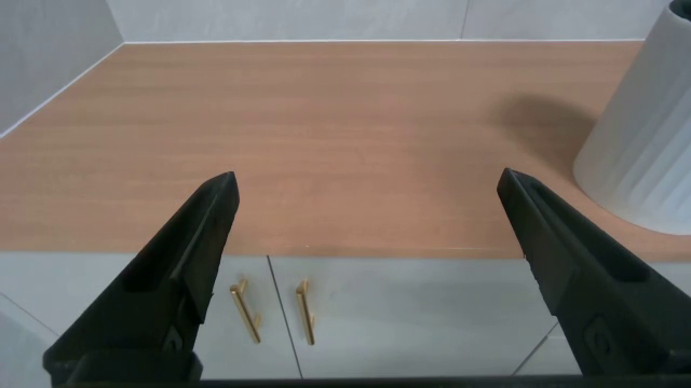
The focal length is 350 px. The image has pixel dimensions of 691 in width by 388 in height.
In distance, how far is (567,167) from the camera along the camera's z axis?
0.47 meters

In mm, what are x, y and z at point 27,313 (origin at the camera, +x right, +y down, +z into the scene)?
(-462, 171, 495)

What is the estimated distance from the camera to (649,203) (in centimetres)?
37.0

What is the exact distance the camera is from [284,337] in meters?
0.56

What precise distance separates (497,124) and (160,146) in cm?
50.9

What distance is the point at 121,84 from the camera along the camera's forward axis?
2.125 ft

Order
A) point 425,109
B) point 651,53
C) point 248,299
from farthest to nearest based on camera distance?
point 425,109 > point 248,299 > point 651,53

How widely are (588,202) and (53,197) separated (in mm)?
662

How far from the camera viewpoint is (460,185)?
440mm

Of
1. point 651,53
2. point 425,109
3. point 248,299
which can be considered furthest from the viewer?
point 425,109

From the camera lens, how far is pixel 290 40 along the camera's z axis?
79.2cm

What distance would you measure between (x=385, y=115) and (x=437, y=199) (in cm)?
19.7

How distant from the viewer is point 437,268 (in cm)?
39.4

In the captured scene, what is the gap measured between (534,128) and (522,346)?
370 mm

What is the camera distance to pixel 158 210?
1.351ft

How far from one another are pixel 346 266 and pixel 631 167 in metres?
0.32

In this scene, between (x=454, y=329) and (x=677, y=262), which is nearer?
(x=677, y=262)

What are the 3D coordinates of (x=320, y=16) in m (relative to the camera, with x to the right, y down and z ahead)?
(-0.057, -0.389, 0.755)

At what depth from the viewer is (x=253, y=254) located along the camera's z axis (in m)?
0.37

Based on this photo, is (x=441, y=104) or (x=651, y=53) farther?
(x=441, y=104)

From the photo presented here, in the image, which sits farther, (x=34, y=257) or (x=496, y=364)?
(x=496, y=364)

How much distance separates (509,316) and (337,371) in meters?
0.35

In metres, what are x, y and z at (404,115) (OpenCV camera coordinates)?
(0.093, -0.128, 0.560)
